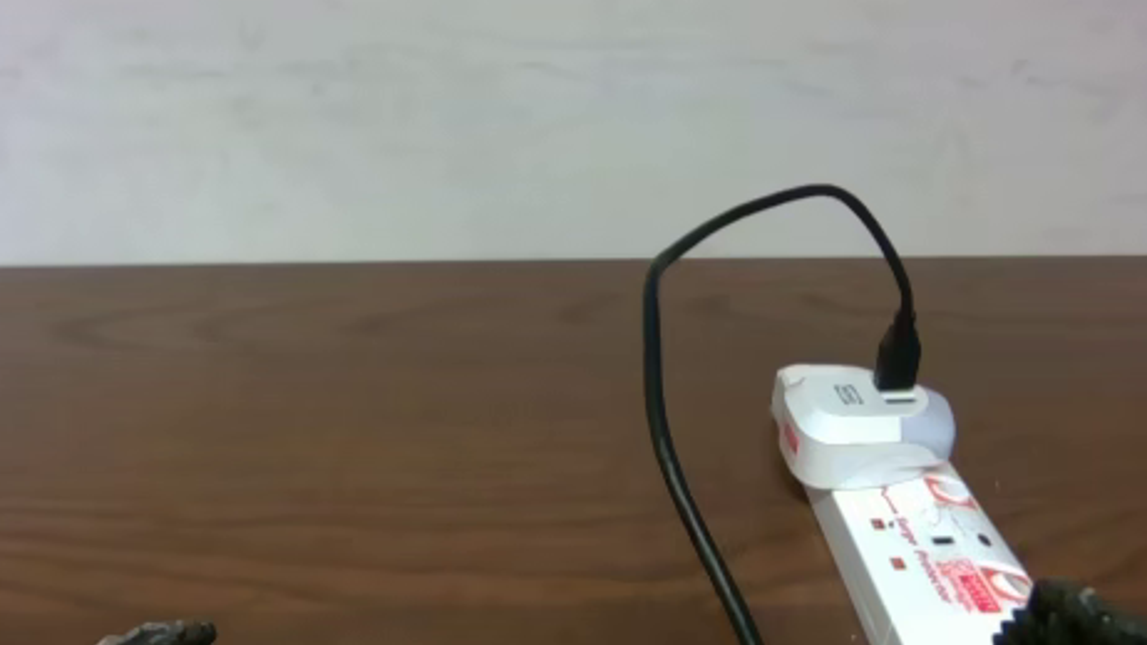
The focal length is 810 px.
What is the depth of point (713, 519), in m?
0.365
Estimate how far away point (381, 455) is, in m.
0.409
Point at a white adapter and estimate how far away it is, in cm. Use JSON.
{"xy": [929, 569], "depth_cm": 30.3}
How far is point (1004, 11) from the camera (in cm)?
53.0
